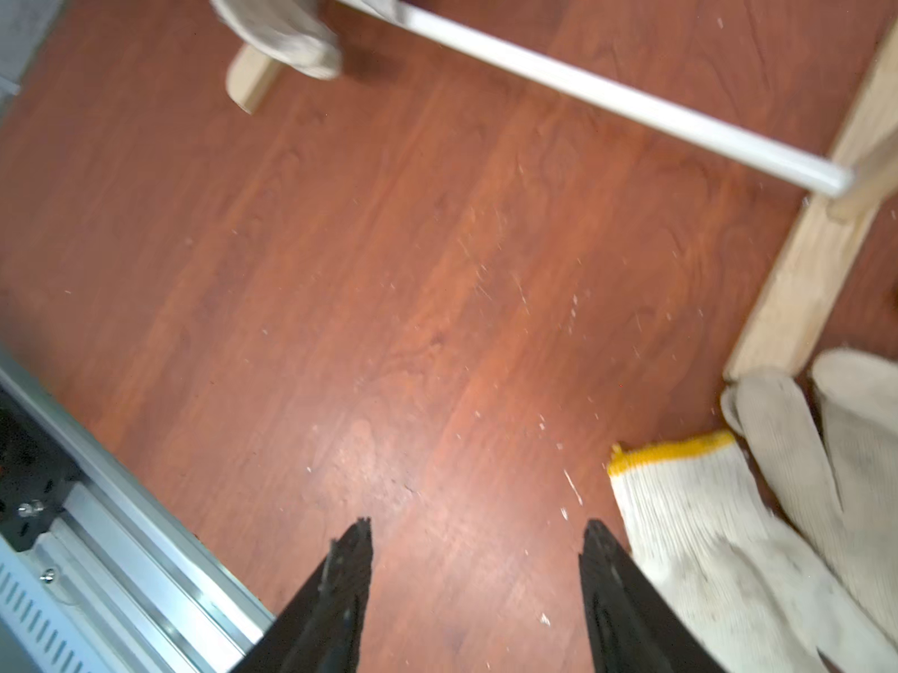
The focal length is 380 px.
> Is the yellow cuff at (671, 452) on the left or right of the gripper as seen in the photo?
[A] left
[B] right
[B] right
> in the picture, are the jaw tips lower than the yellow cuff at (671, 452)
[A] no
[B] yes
[B] yes
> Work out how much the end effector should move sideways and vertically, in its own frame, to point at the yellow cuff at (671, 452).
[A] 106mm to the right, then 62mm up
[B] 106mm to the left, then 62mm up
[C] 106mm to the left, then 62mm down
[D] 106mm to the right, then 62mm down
[D] 106mm to the right, then 62mm down
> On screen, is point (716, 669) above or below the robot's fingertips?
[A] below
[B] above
[A] below
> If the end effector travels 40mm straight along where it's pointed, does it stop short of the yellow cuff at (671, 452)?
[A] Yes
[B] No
[A] Yes
